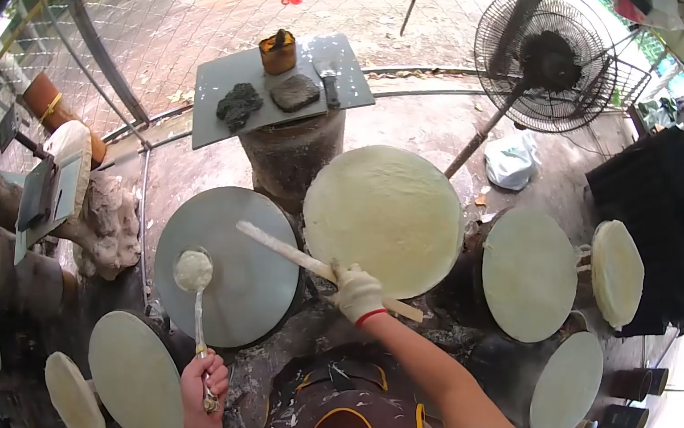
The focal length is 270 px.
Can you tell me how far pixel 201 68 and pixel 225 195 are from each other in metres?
0.431

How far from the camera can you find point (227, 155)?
161.3 centimetres

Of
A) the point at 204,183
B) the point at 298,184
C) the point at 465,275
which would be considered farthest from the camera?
the point at 204,183

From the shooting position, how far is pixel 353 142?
1718mm

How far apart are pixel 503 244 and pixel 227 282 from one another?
27.56 inches

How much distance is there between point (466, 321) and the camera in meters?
0.772

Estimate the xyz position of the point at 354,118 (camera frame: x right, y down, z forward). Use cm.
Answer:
(7.8, -63.4, 174.0)

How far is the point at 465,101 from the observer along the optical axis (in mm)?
1920

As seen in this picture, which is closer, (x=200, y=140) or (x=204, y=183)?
(x=200, y=140)

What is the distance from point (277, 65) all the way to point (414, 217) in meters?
0.534

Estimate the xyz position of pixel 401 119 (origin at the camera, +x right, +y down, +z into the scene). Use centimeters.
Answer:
(40.0, -65.3, 177.5)

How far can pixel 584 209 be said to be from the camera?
1.687 metres

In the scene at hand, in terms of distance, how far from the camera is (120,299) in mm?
1135

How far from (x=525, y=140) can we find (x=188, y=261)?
1.932m

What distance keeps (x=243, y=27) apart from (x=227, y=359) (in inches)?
122.03

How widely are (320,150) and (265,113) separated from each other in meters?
0.226

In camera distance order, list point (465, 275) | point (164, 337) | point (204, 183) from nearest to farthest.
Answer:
1. point (164, 337)
2. point (465, 275)
3. point (204, 183)

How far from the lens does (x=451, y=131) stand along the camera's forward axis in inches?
69.10

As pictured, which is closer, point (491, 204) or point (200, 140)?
point (200, 140)

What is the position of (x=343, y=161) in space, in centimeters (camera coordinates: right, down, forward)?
(0.4, -13.3, 68.7)

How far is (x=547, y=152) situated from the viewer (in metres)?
1.814

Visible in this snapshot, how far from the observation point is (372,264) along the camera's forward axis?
0.615 meters

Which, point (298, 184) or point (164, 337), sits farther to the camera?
point (298, 184)
